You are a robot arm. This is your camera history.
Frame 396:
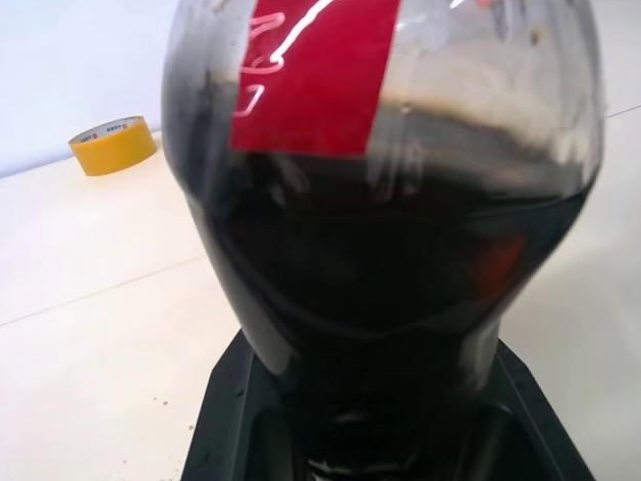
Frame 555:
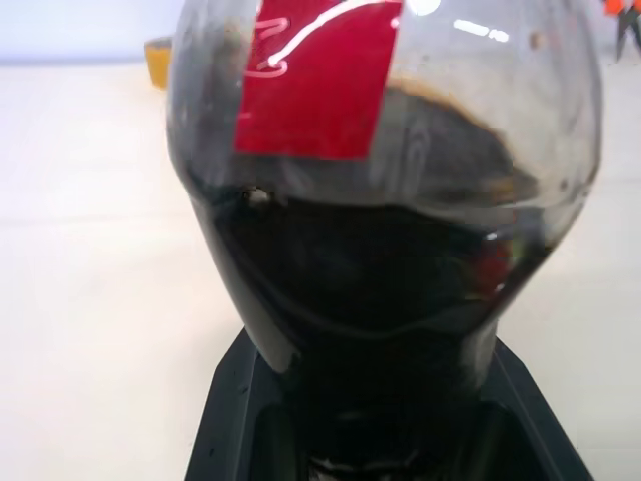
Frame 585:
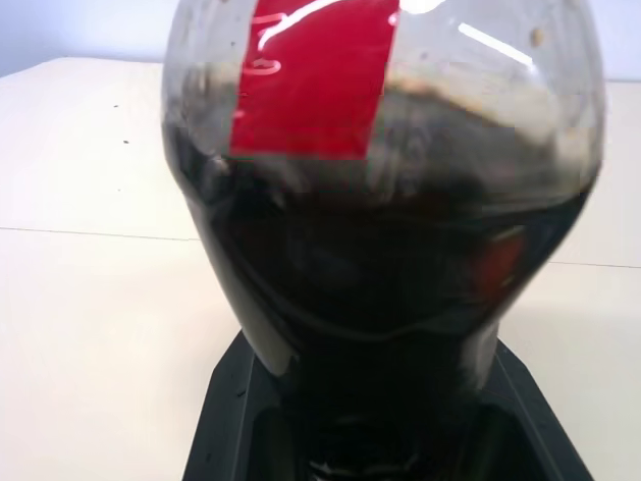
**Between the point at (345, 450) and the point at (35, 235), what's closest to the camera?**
point at (345, 450)

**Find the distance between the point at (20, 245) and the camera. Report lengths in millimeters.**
187

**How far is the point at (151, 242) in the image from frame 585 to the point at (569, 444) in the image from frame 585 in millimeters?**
183

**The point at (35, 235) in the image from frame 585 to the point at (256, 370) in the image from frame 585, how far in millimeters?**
183

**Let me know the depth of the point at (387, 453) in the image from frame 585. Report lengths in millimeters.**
63

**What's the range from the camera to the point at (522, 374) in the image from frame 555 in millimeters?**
71

